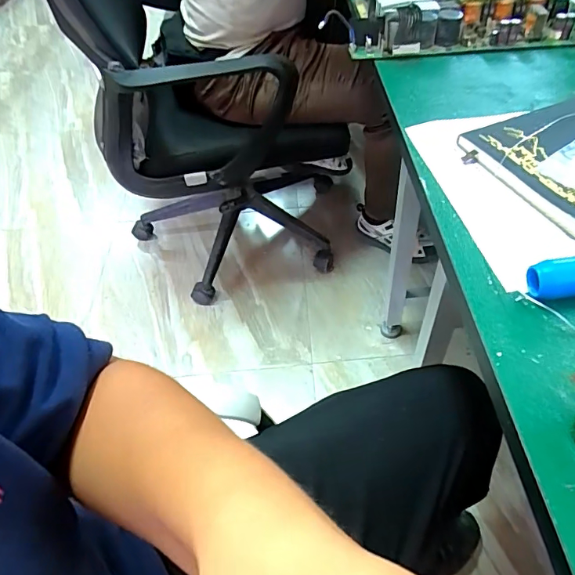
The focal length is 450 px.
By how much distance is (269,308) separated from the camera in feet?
4.216

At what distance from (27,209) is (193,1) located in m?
1.078

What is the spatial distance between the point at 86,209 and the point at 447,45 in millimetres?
1532

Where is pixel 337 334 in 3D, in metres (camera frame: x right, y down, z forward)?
(0.137, 0.128, 1.215)

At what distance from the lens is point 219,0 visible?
0.911 m

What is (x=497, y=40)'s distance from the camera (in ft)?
1.755

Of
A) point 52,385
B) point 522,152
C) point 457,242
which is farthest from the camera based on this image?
point 522,152

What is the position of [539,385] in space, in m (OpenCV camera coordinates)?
(0.144, 0.056, 0.247)

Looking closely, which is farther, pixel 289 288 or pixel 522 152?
pixel 289 288

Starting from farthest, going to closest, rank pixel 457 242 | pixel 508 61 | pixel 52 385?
pixel 508 61
pixel 457 242
pixel 52 385

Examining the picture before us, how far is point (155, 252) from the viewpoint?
147.9 cm

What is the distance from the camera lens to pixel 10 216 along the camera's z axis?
67.72 inches

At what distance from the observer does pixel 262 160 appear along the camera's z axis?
1005mm

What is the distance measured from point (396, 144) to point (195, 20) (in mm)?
530

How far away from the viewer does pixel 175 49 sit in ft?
3.465

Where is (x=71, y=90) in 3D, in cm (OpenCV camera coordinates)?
(-108.8, -100.2, 237.7)

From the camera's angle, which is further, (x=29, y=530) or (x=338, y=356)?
(x=338, y=356)

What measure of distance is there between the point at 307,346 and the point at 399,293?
0.287 metres

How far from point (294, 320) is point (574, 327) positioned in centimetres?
99.6

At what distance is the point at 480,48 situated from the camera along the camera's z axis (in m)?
0.541

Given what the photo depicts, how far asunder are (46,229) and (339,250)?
1.006m

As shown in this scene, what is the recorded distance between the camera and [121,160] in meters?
0.980

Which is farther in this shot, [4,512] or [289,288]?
[289,288]
